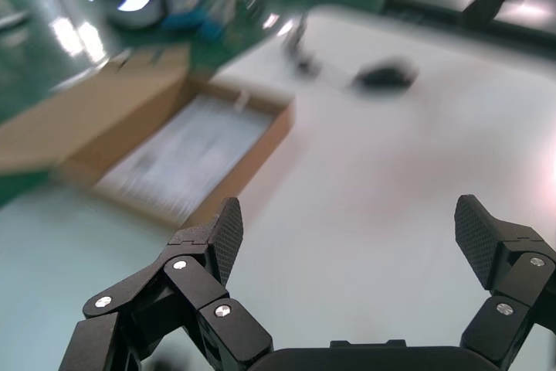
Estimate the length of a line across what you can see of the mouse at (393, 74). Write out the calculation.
True size ≈ 11.1 cm
Edges: (357, 74), (417, 74)
Size in the image = 417 - 357 = 60 px
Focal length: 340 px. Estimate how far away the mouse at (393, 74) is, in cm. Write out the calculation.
Depth = focal length × true size / size in the image = 340 × 11.1 / 60 = 62.9 cm
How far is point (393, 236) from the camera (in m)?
0.38
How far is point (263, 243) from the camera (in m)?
0.37
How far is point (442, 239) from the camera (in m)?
0.38
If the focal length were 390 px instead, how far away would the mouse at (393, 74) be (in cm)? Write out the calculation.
Depth = focal length × true size / size in the image = 390 × 11.1 / 60 = 72.2 cm
